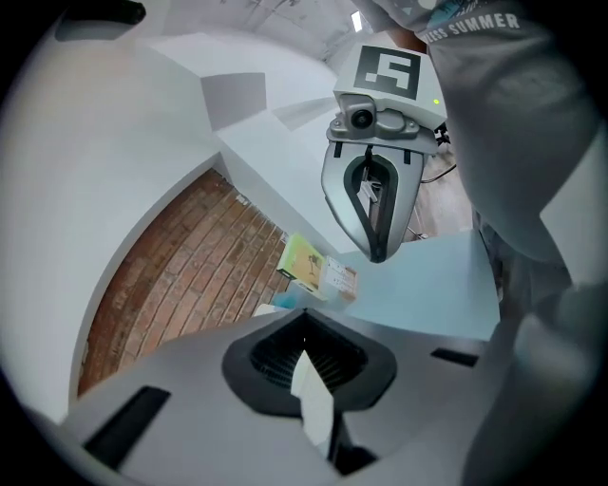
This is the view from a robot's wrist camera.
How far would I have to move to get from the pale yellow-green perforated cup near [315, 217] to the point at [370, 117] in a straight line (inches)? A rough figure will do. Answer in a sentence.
I can't tell, because I don't see any pale yellow-green perforated cup.
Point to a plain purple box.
I don't see the plain purple box anywhere in the frame.
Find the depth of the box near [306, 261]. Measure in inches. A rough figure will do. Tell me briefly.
The box near [306, 261] is at a depth of 19 inches.
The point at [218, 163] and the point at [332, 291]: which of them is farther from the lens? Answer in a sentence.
Between the point at [218, 163] and the point at [332, 291], the greater distance from the camera belongs to the point at [218, 163].
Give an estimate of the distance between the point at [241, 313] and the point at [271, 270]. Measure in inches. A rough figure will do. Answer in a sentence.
Measured point to point, the point at [241, 313] and the point at [271, 270] are 10 inches apart.
